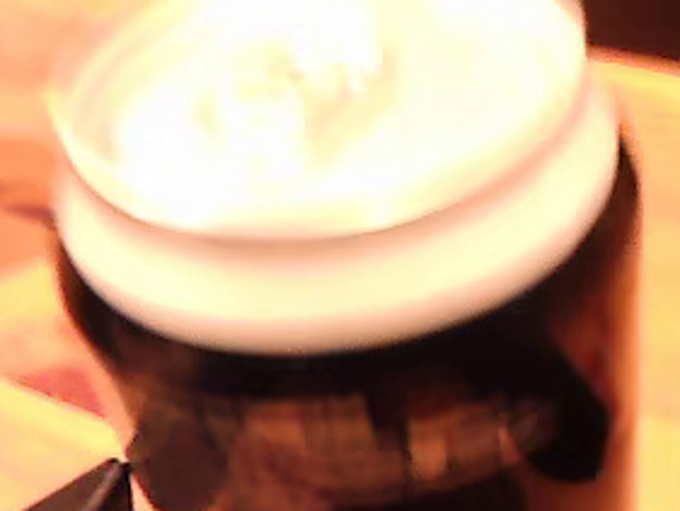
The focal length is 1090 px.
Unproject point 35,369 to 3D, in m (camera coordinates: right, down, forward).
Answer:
(-0.068, 0.026, 0.250)

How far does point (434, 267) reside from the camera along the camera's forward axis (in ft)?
0.296

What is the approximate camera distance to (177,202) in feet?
0.308

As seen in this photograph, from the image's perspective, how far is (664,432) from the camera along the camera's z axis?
0.679 feet

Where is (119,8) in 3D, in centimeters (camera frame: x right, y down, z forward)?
(-7.7, -8.7, 39.1)

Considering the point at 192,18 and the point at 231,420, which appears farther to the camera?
the point at 192,18

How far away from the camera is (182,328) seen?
0.092 m

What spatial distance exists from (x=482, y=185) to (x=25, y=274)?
0.205 metres

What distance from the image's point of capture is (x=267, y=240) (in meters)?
0.090

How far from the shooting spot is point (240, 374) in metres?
0.092

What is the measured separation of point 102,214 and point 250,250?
1.5cm

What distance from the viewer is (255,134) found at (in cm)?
9.9

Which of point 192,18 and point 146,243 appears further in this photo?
point 192,18

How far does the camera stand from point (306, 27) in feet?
0.367

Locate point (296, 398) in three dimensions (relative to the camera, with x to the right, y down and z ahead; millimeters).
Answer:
(-4, 12, 92)

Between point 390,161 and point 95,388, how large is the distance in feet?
0.538

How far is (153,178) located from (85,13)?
312mm

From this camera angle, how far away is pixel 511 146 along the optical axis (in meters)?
0.094

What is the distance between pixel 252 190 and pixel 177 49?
0.087 ft

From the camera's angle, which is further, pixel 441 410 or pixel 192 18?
pixel 192 18

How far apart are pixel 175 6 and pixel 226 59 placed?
0.013 metres
